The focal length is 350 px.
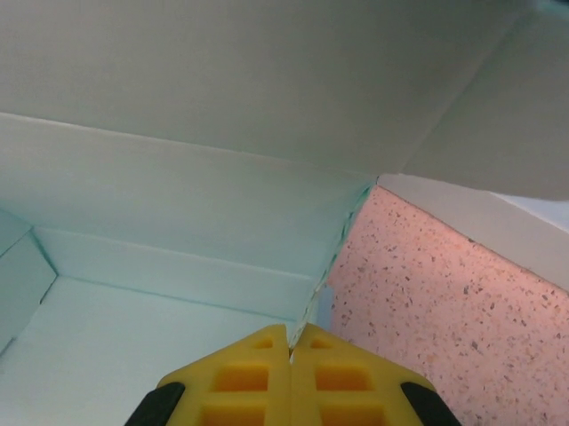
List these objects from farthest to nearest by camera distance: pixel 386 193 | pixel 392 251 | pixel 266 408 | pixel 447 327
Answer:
pixel 386 193 → pixel 392 251 → pixel 447 327 → pixel 266 408

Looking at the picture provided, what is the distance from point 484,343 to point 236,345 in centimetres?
16.6

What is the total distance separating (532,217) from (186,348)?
0.198 metres

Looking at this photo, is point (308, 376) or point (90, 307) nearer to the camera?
point (308, 376)

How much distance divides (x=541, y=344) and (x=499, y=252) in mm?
56

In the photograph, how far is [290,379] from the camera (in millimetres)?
65

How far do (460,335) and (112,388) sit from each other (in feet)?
0.608

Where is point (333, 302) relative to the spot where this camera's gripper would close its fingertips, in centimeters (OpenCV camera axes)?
(2.6, 1.4, 10.2)

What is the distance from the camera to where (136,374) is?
0.581 feet

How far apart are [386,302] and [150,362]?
0.431 ft

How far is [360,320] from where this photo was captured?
19.1 cm

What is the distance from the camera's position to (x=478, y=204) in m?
0.202

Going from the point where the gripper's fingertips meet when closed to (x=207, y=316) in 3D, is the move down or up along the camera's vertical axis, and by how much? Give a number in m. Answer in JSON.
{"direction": "down", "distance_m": 0.020}

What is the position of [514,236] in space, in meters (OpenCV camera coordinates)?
(0.134, 0.012, 0.202)

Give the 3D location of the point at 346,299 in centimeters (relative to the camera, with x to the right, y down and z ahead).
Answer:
(3.4, 4.7, 19.7)

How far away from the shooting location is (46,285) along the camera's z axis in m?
0.197

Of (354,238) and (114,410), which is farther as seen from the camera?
(354,238)

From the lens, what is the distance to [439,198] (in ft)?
0.711

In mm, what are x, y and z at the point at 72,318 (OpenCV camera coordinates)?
(-120, 57, 194)

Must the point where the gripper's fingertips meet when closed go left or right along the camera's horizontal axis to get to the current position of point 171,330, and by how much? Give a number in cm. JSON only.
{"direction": "left", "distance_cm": 6.4}

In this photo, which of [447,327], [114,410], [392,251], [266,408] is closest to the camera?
[266,408]

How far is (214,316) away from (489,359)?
149 mm

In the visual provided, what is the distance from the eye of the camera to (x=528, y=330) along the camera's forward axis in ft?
0.633

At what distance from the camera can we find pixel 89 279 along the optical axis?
20.2 cm

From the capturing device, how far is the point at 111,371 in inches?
7.07

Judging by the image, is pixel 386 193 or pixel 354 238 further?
pixel 386 193

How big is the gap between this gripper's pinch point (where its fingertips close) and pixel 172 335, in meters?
0.117
